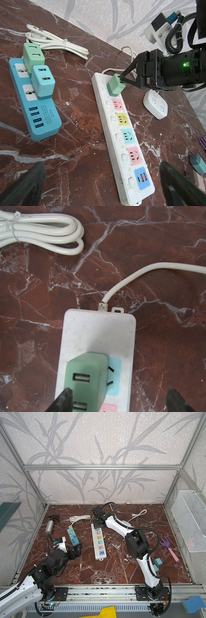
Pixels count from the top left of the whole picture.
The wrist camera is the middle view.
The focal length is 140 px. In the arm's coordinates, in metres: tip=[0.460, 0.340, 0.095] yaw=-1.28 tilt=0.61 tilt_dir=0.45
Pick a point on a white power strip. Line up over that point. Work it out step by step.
White power strip: at (96, 330)
Where the gripper would land: (121, 374)
Offset right in the image ≈ -0.027 m
Offset up in the image ≈ 0.040 m
Image right, in the arm's axes = (cos(yaw), sin(yaw)) = (cos(-1.28), sin(-1.28)) = (0.287, -0.958)
Image up, in the arm's axes = (-sin(yaw), cos(yaw)) = (0.958, 0.287)
Move = offset right · image right + offset up · image up = -0.027 · (0.287, -0.958) + 0.040 · (0.958, 0.287) = (0.031, 0.037) m
Goal = tip + move = (0.460, 0.340) + (0.031, 0.037) = (0.491, 0.377) m
Length of the move = √(0.031² + 0.037²) = 0.048 m
Lined up before the move (within 0.02 m)? 0.048 ≥ 0.02, so no
